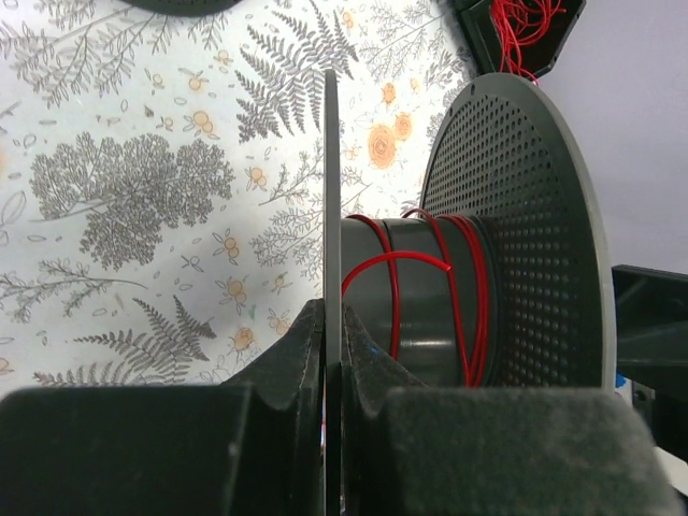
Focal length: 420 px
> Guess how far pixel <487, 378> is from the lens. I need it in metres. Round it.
0.15m
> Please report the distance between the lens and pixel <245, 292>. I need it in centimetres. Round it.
35cm
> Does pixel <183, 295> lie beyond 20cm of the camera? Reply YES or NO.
YES
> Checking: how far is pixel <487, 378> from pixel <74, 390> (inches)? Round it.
6in
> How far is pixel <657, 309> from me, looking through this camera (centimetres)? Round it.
19cm
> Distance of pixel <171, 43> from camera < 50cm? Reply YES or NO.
YES
